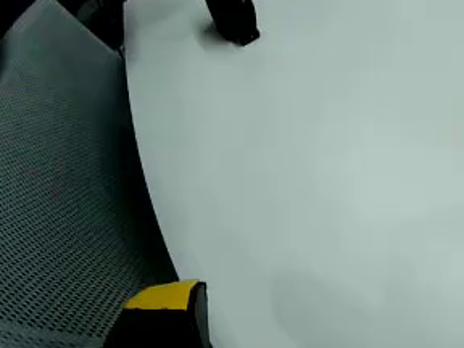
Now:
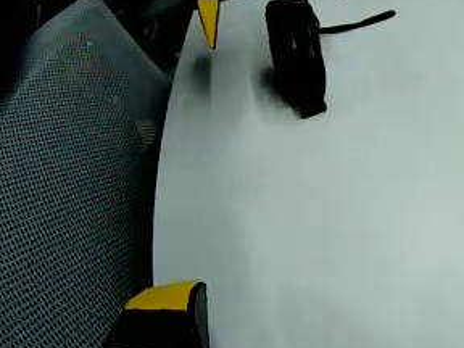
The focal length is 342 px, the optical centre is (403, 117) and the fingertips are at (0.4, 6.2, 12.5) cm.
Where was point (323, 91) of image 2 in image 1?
[257, 23]
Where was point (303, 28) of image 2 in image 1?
out of view
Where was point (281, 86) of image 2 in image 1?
[220, 28]
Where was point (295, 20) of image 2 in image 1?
out of view
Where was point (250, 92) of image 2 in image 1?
[195, 40]
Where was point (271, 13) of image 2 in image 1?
out of view
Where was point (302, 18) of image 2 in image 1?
out of view
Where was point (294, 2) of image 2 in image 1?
out of view
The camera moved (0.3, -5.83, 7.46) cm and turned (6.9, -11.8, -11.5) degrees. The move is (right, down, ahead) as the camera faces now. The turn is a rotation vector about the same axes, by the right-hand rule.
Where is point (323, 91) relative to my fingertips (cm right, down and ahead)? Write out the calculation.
Same point in image 1: (257, 23)
Lens distortion: too large to triangulate
Depth ≈ 29.1 cm
Right of the camera ≈ -7.0 cm
Down from the camera ≈ -2.3 cm
From the fingertips = (right, down, depth) - fingertips = (-7.0, -2.3, 29.1) - (0.4, 6.2, 12.5) = (-7.4, -8.5, 16.6) cm
Would closing now pinch that exact spot? no
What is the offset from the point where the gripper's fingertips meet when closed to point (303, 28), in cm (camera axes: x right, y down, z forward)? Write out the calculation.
Same point in image 1: out of view, so can't triangulate
Depth ≈ 28.5 cm
Right of the camera ≈ -8.8 cm
Down from the camera ≈ -7.9 cm
From the fingertips = (right, down, depth) - fingertips = (-8.8, -7.9, 28.5) - (0.4, 6.2, 12.5) = (-9.2, -14.1, 16.0) cm
Would closing now pinch that exact spot? no
